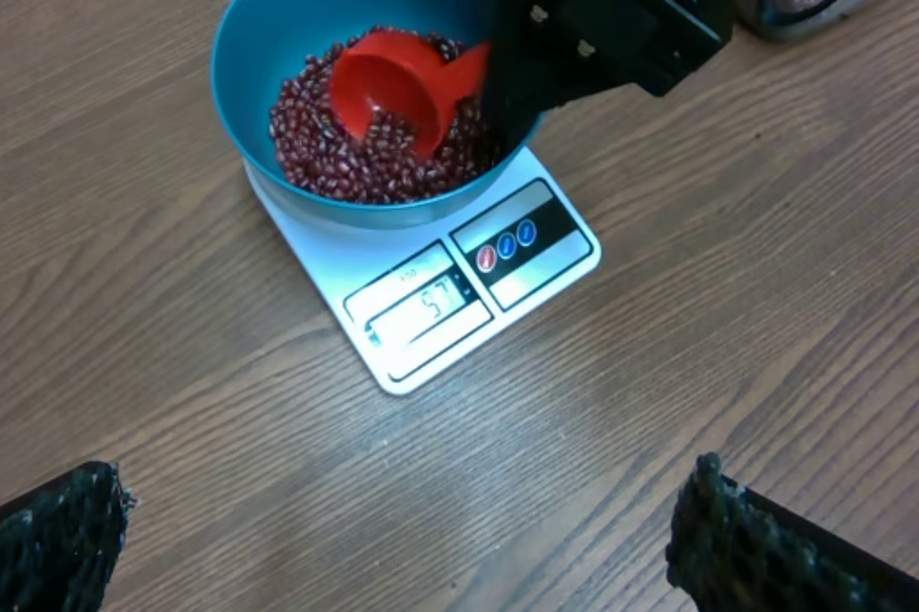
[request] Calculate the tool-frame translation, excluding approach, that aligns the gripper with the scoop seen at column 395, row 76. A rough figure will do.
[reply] left 1 cm and up 4 cm
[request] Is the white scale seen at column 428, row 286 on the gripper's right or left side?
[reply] right
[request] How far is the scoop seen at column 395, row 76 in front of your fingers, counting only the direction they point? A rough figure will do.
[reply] 22 cm
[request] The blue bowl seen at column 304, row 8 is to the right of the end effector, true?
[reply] no
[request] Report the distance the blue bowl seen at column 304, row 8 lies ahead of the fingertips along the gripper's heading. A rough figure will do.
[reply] 30 cm
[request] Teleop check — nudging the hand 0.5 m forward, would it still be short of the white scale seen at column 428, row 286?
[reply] no
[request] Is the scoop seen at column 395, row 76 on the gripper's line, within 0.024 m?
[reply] no
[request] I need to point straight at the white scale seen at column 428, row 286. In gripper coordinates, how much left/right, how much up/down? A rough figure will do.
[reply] right 1 cm and down 7 cm
